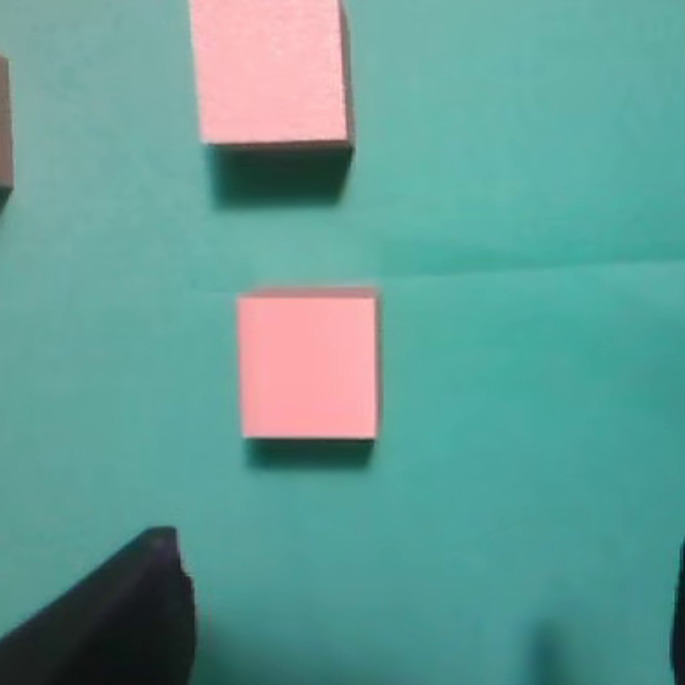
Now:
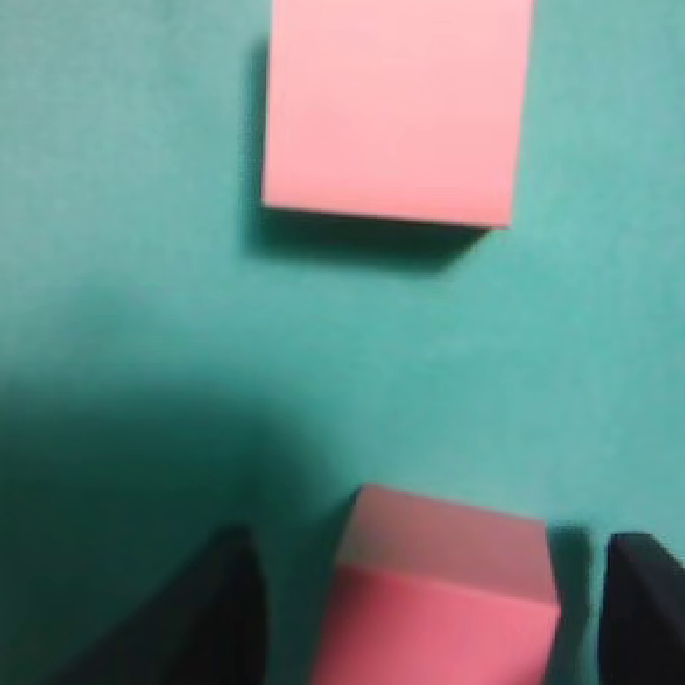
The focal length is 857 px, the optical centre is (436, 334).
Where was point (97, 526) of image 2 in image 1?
out of view
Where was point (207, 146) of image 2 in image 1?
out of view
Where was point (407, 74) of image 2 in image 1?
out of view
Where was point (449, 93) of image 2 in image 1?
out of view
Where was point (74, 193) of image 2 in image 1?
out of view
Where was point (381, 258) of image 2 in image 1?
out of view
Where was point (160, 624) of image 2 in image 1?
on the gripper
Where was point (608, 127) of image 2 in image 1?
out of view
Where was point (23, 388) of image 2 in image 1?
out of view
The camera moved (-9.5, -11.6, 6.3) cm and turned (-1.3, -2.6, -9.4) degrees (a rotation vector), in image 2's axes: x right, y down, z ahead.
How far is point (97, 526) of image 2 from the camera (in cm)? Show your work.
Same point in image 1: out of view, so can't triangulate
Estimated depth ≈ 14.4 cm
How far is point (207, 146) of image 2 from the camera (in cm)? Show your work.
Same point in image 1: out of view, so can't triangulate
Estimated depth ≈ 13.3 cm
